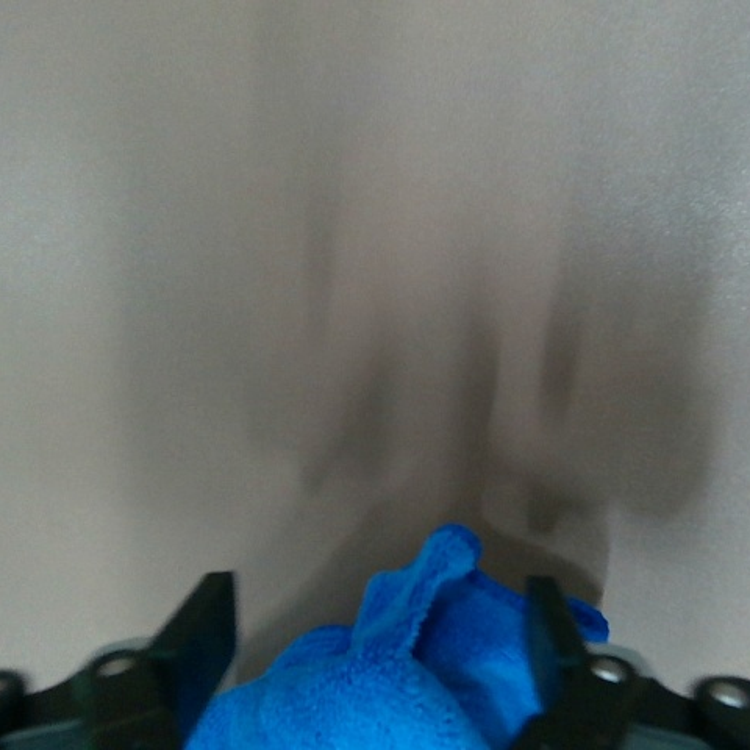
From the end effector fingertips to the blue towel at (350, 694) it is 1.2 in.
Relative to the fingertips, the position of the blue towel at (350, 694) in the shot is lower.
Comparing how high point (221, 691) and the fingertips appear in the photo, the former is lower.
